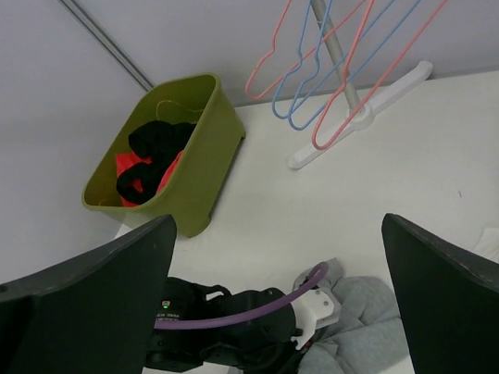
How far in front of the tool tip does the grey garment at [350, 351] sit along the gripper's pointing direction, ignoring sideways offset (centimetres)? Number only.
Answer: 5.7
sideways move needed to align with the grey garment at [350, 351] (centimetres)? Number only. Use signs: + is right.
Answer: +10.1
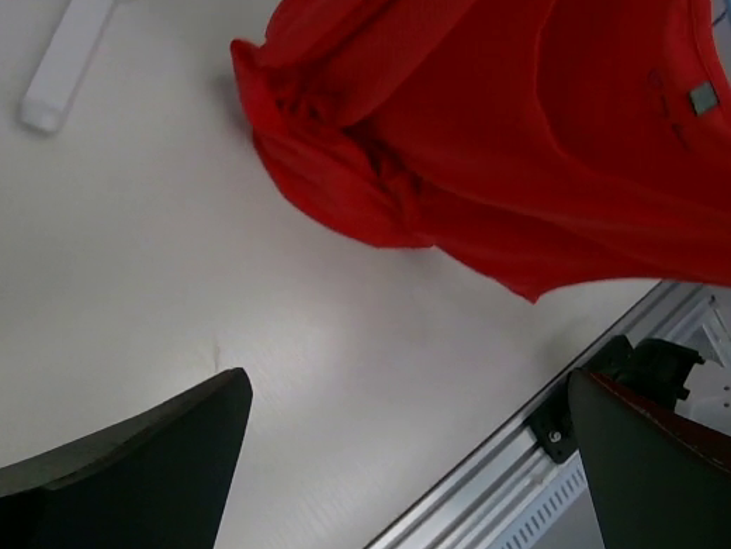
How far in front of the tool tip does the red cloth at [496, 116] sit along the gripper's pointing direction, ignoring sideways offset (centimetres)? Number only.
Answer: 28.0
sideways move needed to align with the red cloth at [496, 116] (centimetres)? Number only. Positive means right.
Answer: +6.1
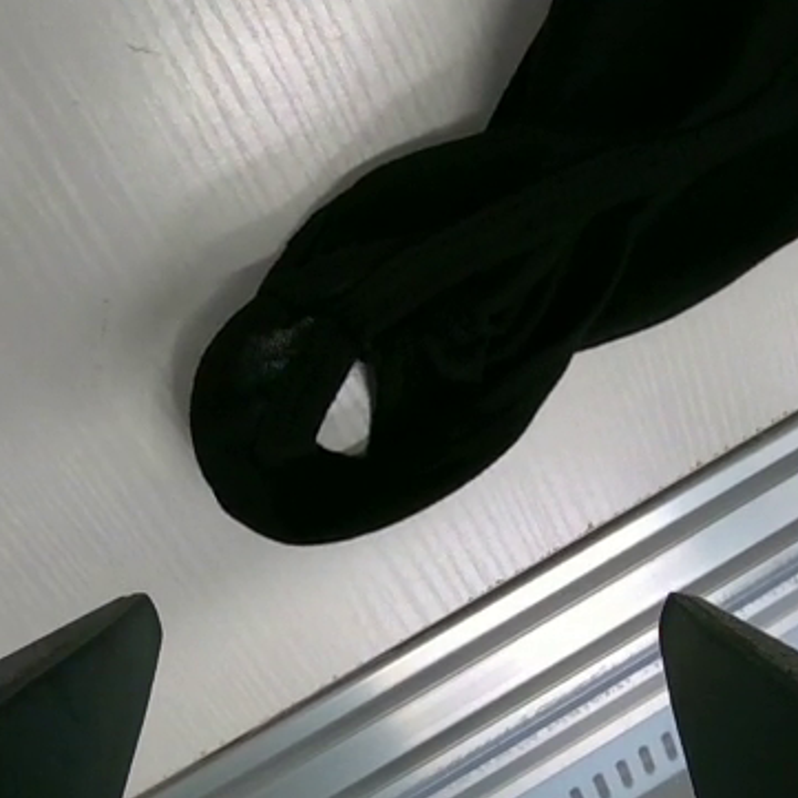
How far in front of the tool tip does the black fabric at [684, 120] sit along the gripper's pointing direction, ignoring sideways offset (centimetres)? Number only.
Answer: 11.1
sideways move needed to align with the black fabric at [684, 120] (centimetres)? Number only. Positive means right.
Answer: +6.2
